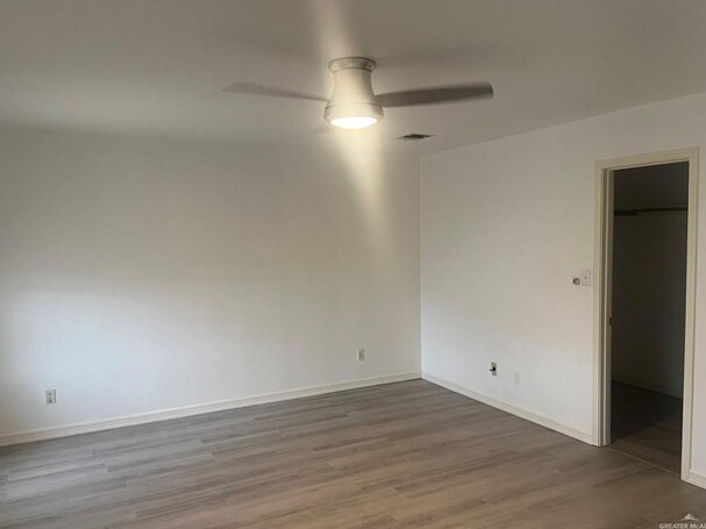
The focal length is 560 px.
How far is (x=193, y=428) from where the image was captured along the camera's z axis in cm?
450

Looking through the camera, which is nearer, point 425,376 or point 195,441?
point 195,441

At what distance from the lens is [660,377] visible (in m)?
5.31

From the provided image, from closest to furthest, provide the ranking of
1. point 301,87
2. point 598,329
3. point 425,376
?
point 301,87 < point 598,329 < point 425,376

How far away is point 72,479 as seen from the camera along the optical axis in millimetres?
3590

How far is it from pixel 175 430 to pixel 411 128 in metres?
3.01

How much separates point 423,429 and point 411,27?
3167 millimetres

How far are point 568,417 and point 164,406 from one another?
3.27 meters

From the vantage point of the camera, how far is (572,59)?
2.64 meters

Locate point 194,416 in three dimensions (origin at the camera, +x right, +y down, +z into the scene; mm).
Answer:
(-1359, 1308, 4791)

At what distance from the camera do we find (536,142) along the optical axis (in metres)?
4.36

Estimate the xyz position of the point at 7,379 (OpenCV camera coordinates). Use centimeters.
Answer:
(-259, 86, 418)

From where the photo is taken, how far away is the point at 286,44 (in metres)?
2.37

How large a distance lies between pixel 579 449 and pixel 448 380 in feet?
5.66

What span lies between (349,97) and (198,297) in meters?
2.79

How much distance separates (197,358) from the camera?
15.9 ft

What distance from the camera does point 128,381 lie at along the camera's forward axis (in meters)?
4.60

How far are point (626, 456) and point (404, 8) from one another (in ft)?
11.0

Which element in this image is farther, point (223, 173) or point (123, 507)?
point (223, 173)

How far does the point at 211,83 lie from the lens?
2931mm

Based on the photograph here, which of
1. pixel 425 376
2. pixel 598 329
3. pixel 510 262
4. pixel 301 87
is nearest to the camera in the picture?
pixel 301 87

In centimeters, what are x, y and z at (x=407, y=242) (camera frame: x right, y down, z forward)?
(56, -23, 576)

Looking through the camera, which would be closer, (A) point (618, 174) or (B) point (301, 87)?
(B) point (301, 87)
